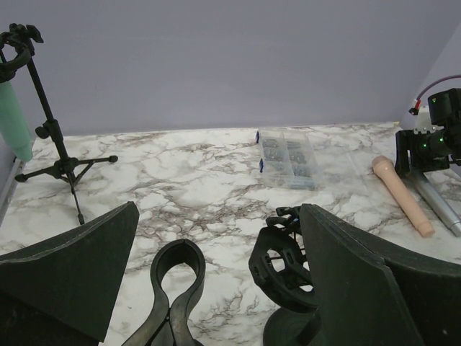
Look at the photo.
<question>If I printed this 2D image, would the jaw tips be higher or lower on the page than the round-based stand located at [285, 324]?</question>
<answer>Higher</answer>
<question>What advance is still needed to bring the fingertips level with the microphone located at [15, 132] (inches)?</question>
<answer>8.5 inches</answer>
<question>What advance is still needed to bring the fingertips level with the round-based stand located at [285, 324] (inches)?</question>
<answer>0.7 inches</answer>
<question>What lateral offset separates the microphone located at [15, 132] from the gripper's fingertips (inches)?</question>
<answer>Left 11.7 inches</answer>
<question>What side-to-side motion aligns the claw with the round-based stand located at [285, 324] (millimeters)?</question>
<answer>Right 86 millimeters</answer>
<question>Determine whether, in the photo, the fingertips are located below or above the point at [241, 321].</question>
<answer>Above</answer>
